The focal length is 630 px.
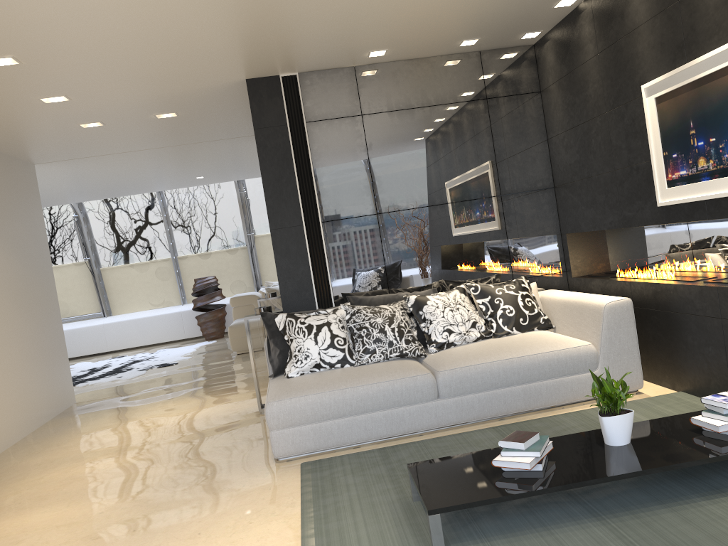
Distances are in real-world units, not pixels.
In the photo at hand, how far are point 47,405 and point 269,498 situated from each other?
434 cm

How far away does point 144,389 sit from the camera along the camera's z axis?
25.5 feet

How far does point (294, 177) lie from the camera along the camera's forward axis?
5.48 meters

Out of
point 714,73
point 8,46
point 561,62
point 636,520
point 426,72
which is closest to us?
point 636,520

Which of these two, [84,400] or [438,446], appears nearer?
[438,446]

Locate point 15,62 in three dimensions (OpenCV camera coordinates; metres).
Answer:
(-2.33, -1.41, 4.23)

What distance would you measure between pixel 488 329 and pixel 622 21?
94.7 inches

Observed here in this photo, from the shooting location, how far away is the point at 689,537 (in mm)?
2441

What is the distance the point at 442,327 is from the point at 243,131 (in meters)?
3.94

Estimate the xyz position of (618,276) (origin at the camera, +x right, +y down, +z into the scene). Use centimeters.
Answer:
(206, 3, 512)

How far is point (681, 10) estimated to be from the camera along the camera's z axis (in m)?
3.70

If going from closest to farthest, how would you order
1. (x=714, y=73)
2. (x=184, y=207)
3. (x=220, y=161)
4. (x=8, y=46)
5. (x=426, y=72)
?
(x=714, y=73)
(x=8, y=46)
(x=426, y=72)
(x=220, y=161)
(x=184, y=207)

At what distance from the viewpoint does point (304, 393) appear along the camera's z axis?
418 cm

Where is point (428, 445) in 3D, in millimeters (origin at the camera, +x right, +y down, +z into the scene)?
(408, 1094, 4001)

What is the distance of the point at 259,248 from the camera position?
43.2ft

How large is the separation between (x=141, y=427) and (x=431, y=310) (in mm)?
2932

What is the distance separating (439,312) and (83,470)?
292 cm

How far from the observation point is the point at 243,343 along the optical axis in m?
9.57

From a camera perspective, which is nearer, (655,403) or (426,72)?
(655,403)

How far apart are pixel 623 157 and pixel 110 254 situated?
10.8 m

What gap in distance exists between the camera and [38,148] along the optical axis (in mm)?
6739

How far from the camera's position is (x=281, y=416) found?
4.11 m

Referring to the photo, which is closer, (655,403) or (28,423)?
(655,403)
